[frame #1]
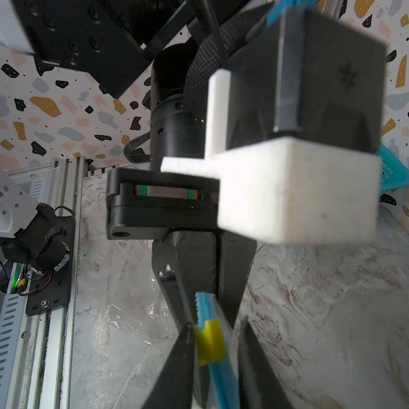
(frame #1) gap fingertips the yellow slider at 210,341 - 0.8 cm
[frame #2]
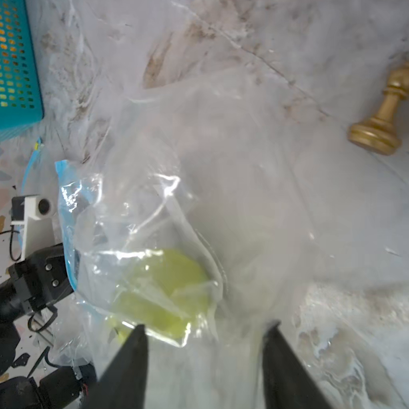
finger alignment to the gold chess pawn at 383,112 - right: 8.9 cm, up: 5.8 cm
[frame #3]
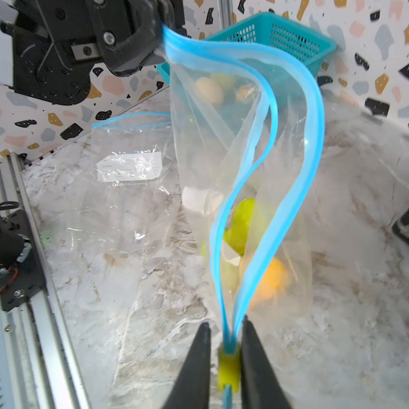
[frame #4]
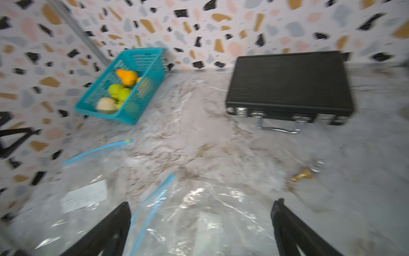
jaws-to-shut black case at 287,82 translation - right: 22.6 cm, up: 1.7 cm, forward: 33.0 cm
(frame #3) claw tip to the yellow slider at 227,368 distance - 1.2 cm
